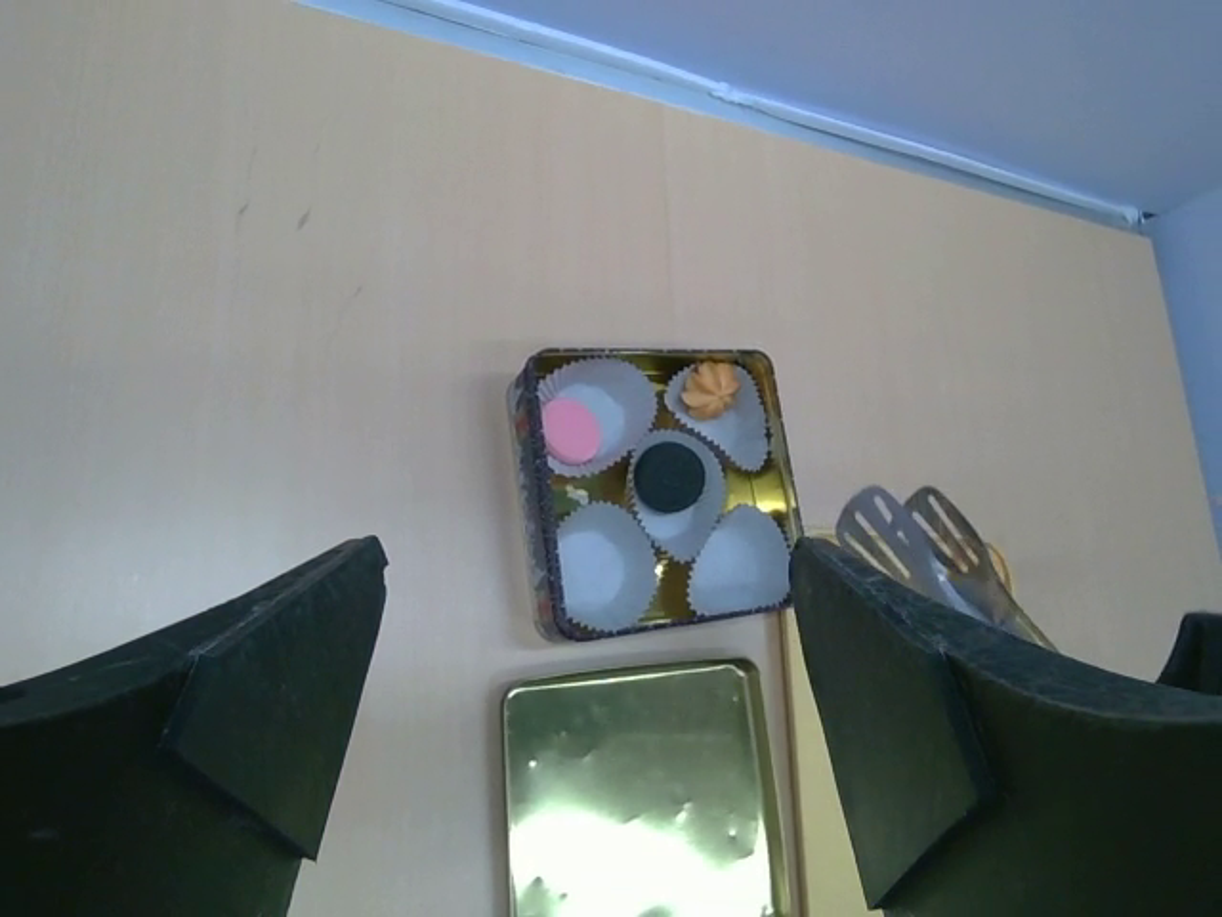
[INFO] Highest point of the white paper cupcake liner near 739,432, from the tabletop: 3.3 centimetres
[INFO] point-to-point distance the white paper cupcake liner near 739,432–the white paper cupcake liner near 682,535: 8.6 centimetres
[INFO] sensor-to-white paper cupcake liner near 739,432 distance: 50.6 centimetres
